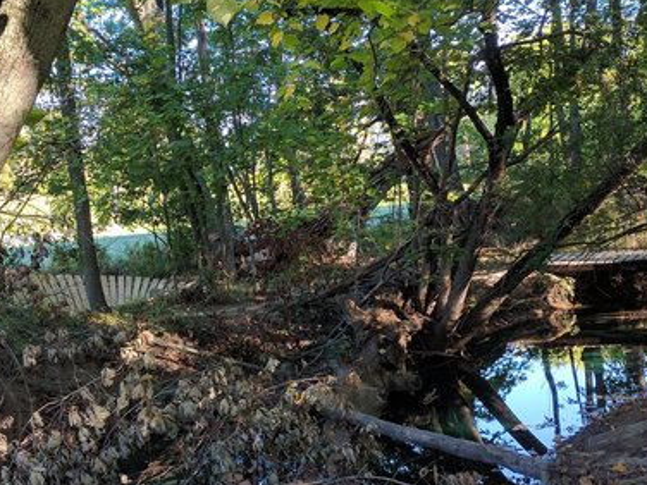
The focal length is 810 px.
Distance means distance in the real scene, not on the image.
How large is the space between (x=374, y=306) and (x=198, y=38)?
6.93 meters

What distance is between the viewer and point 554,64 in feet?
32.0

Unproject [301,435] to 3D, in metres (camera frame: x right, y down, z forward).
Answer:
(-0.20, 1.70, 7.09)

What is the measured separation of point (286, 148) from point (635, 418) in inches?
235

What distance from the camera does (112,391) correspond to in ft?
25.3

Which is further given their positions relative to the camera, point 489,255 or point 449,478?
point 489,255

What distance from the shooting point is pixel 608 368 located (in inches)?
450

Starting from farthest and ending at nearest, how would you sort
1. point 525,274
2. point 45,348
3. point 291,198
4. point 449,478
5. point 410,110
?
point 291,198 → point 525,274 → point 410,110 → point 45,348 → point 449,478

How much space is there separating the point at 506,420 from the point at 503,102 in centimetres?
375

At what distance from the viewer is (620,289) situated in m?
15.9

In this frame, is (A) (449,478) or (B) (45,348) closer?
(A) (449,478)

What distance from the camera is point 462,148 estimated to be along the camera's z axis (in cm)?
1342

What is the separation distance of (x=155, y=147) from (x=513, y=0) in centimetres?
591

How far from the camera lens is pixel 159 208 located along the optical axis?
14.5m

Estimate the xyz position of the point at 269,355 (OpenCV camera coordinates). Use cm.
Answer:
(-69, 141, 1004)

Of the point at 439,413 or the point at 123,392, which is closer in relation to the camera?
the point at 123,392

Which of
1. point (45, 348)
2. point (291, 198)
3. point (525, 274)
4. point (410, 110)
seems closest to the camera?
point (45, 348)

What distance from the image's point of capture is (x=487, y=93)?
35.0ft

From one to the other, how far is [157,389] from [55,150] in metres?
3.59

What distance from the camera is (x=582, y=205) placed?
404 inches

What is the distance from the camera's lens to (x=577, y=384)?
10790 millimetres

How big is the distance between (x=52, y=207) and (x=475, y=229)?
21.5ft

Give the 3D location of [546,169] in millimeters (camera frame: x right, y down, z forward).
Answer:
(2710, -892, 10249)
